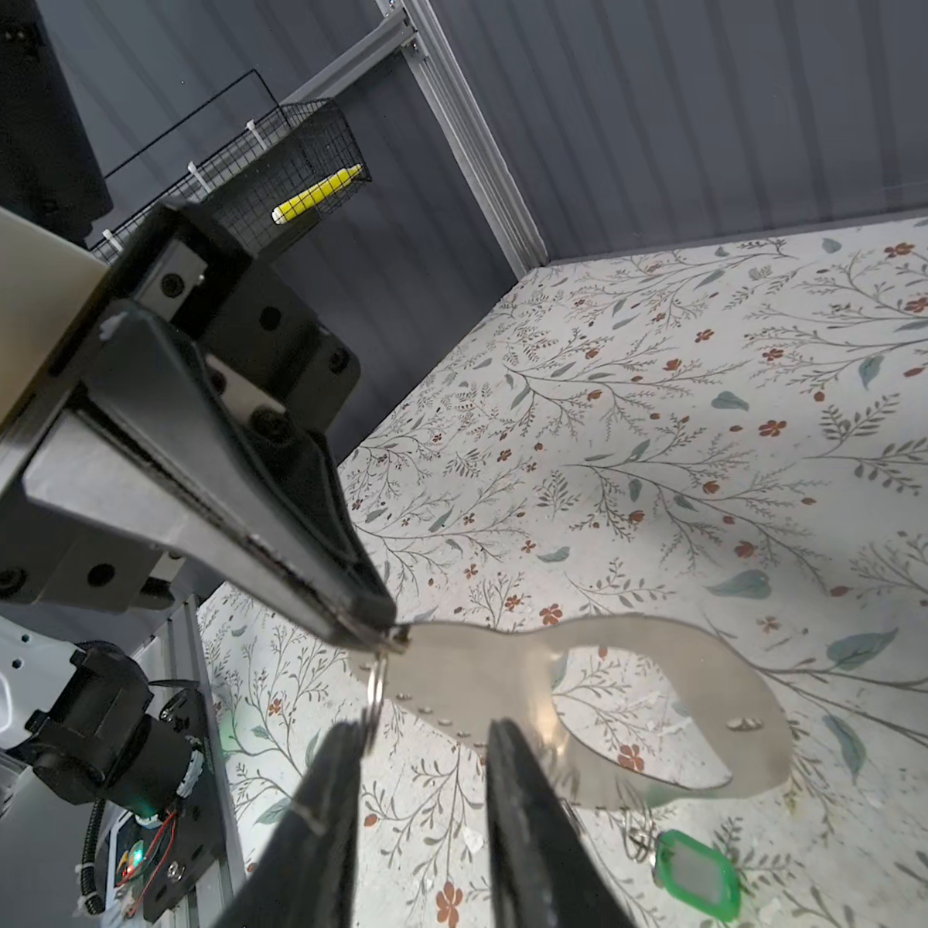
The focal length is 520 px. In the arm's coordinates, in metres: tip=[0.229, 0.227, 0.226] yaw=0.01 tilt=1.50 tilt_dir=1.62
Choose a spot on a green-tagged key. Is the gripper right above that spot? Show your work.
Green-tagged key: pixel (696, 873)
Spot straight below the gripper: below the image
Error right in the image ≈ 0.012 m
Error up in the image ≈ 0.051 m
Image right, in the arm's axes = (cos(yaw), sin(yaw)) = (cos(0.01), sin(0.01)) = (1.000, 0.010)
Image up, in the arm's axes = (-sin(yaw), cos(yaw)) = (-0.010, 1.000)
Move = error right · image right + error up · image up = 0.012 · (1.000, 0.010) + 0.051 · (-0.010, 1.000) = (0.011, 0.051) m
New position = tip + move = (0.229, 0.227) + (0.011, 0.051) = (0.240, 0.278) m
Length of the move = √(0.011² + 0.051²) = 0.052 m
Lined up (within 0.02 m)? 0.052 ≥ 0.02, so no
